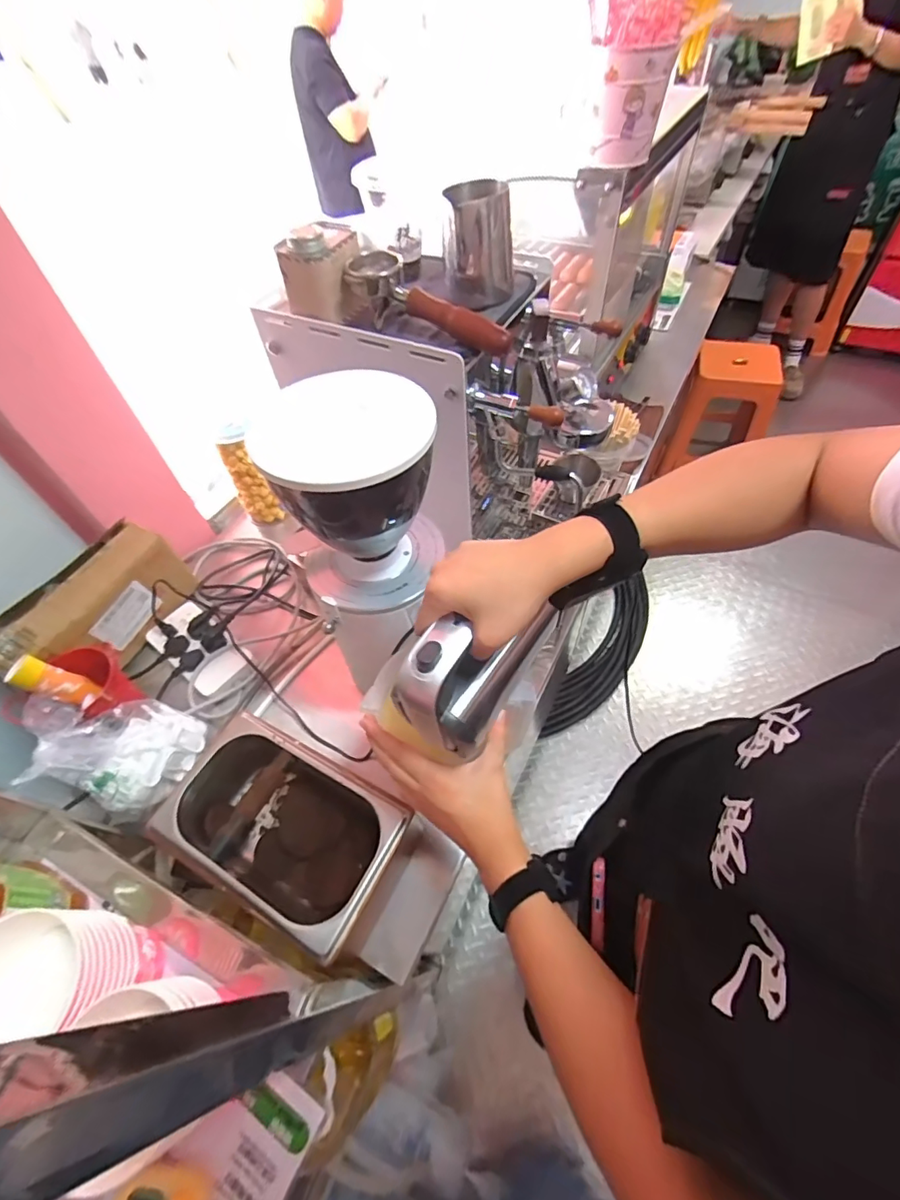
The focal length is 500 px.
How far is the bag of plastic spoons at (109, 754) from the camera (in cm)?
62.1
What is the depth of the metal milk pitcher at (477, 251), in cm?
60.2
